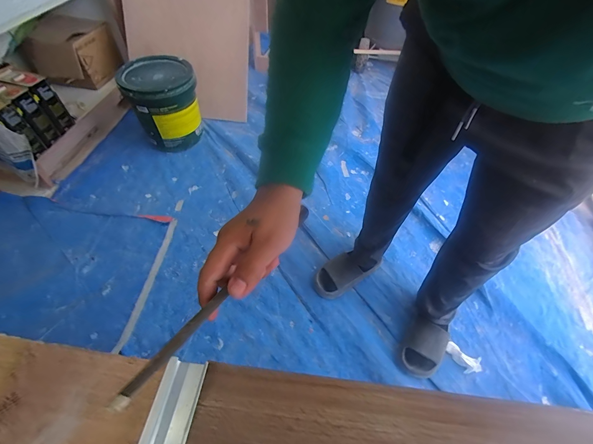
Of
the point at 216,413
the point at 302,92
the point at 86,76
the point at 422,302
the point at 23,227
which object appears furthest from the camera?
the point at 86,76

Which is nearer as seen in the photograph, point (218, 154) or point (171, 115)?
point (171, 115)

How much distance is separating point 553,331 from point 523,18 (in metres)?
1.11

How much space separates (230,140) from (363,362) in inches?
42.22

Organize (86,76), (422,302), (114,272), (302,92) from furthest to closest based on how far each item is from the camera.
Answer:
(86,76), (114,272), (422,302), (302,92)

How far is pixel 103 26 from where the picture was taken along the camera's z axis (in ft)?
4.43

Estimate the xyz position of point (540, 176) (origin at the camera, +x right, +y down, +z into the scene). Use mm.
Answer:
(372, -70, 431)

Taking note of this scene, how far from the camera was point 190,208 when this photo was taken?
1.17m

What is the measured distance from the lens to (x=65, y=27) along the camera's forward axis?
121.1 cm

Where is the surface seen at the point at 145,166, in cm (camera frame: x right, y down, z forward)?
(-66.3, -24.5, 128.4)

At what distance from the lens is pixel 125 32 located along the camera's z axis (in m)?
1.30

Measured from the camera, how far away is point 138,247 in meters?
1.05

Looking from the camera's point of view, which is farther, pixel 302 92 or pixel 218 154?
pixel 218 154

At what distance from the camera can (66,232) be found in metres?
1.07

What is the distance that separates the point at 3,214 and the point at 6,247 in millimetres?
165

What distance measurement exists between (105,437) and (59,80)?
5.382ft

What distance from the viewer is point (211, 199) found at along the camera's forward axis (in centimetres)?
119.1

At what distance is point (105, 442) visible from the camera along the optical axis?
0.814 ft

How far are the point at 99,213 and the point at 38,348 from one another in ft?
3.26

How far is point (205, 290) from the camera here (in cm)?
27.2

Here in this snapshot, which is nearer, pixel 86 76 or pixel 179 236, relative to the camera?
pixel 179 236

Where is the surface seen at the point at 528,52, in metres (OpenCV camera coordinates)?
(0.172, -0.126, 0.208)

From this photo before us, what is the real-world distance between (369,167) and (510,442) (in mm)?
1156
